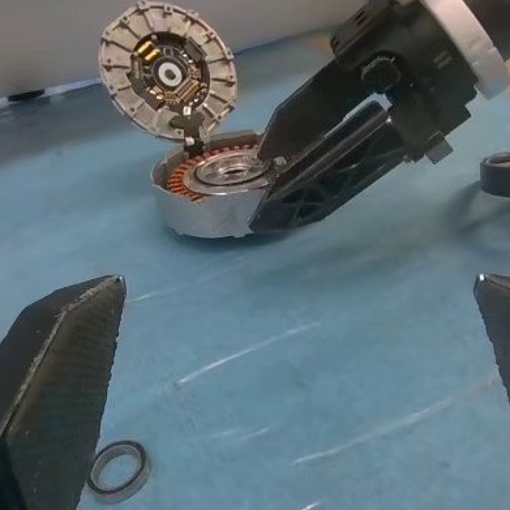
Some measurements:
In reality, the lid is 88 mm wide.
